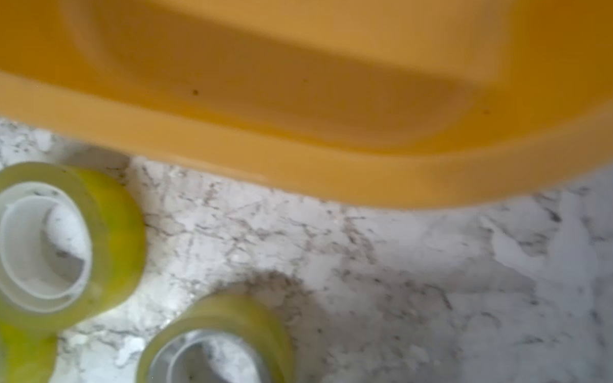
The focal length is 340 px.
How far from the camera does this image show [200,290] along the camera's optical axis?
0.112m

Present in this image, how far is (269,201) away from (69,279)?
73mm

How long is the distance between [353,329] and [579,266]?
69mm

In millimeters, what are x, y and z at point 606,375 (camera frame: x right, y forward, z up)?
(88, 93, -50)

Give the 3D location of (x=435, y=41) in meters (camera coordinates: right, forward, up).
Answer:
(0.038, 0.102, 0.041)

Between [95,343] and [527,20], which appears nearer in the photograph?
[527,20]

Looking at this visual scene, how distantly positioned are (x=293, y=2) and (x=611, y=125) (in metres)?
0.094

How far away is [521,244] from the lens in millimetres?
98

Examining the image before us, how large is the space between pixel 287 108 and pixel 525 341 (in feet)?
0.318

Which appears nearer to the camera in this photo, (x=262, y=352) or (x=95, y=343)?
(x=262, y=352)

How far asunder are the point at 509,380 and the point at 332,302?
0.057 m

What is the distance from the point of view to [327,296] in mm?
106

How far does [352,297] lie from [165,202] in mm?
67

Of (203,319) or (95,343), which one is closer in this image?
(203,319)

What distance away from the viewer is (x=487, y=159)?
1.53 inches

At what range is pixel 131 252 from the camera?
108mm

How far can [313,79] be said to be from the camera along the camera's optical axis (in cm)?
10.8

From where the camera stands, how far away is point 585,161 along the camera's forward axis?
3.7 centimetres

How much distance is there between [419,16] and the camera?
0.103 metres

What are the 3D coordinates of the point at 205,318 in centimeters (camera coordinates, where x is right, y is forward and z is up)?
(-2.8, 9.6, -3.3)

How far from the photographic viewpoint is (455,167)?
0.039m
